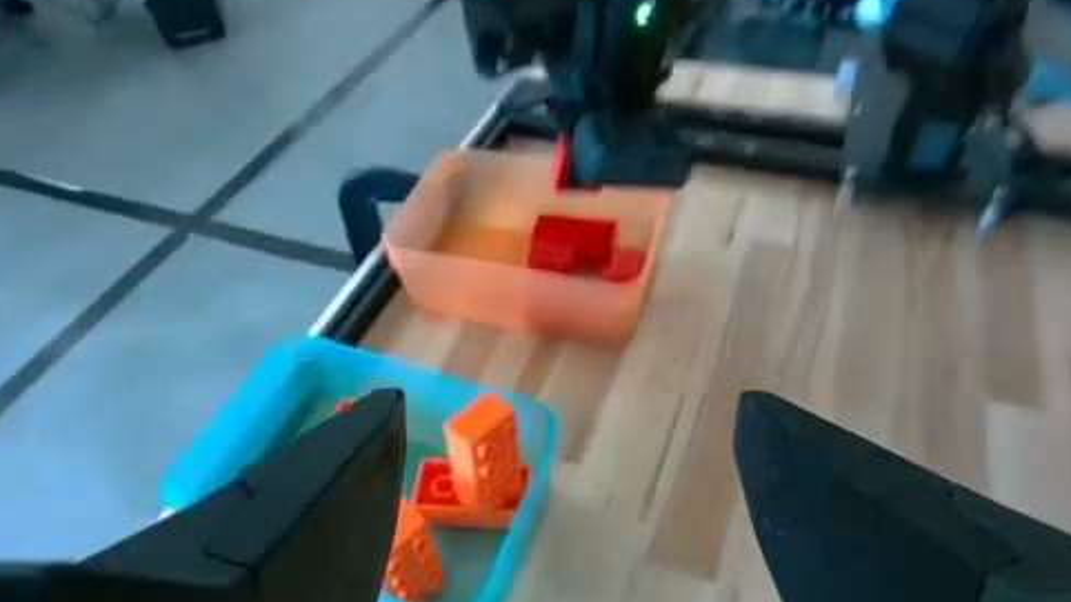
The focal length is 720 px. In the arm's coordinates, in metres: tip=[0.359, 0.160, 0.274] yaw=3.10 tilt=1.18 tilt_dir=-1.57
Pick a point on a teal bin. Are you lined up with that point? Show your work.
Teal bin: at (258, 429)
Going straight down, the gripper lands: below the picture
Error right in the picture: about -0.194 m
Error up in the picture: about 0.201 m
Picture right, in the arm's axes = (cos(yaw), sin(yaw)) = (cos(3.10), sin(3.10)) = (-0.999, 0.042)
Picture up, in the arm's axes = (-sin(yaw), cos(yaw)) = (-0.042, -0.999)
Move = error right * picture right + error up * picture up = -0.194 * (-0.999, 0.042) + 0.201 * (-0.042, -0.999) = (0.185, -0.209) m
New position = tip + move = (0.359, 0.160) + (0.185, -0.209) = (0.544, -0.049) m
Length of the move = sqrt(0.185^2 + (-0.209)^2) = 0.279 m
Lined up (within 0.02 m)? 0.279 >= 0.02, so no
